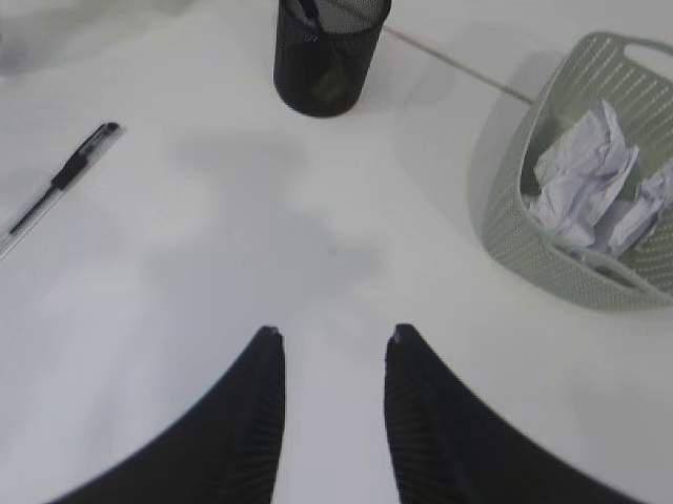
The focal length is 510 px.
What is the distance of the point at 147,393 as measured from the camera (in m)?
0.346

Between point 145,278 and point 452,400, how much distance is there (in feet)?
1.082

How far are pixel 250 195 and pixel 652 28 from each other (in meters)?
0.466

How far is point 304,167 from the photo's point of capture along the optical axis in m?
0.427

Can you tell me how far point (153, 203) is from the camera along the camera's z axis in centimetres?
39.7

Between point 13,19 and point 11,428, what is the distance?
0.334 metres

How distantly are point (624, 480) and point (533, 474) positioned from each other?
0.381 metres

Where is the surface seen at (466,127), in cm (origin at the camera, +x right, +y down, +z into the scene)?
(11.6, -9.5, 46.8)

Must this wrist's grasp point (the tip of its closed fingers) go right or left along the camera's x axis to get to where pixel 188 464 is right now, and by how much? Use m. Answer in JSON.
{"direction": "left", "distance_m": 0.018}

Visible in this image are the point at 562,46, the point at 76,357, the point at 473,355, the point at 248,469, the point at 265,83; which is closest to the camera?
the point at 248,469

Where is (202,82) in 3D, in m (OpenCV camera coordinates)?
(-0.117, -0.129, 0.445)

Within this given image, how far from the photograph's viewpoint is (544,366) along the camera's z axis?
39.2 cm

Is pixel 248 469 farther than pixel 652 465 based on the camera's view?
No

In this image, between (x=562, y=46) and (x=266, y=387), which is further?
(x=562, y=46)

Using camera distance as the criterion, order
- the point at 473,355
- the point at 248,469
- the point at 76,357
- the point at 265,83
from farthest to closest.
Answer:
the point at 265,83 > the point at 473,355 > the point at 76,357 > the point at 248,469

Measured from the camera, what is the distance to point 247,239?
1.299 feet

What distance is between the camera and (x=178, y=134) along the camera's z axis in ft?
1.385

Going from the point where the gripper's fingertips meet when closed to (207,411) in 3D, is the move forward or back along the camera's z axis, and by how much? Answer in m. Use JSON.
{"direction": "back", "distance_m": 0.039}

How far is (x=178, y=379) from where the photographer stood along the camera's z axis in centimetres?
35.2

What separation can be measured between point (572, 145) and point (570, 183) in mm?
31

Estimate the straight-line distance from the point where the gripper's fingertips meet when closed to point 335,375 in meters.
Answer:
0.258

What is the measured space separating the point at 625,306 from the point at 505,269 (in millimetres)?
87

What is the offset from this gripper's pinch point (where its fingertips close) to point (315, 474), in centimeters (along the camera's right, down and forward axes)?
(-1.3, 13.4, 22.1)

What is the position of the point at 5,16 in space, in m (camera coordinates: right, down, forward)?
(-0.283, -0.184, 0.442)

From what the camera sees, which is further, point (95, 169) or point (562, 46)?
point (562, 46)

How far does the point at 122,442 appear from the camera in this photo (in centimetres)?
33.3

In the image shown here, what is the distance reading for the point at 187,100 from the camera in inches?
17.15
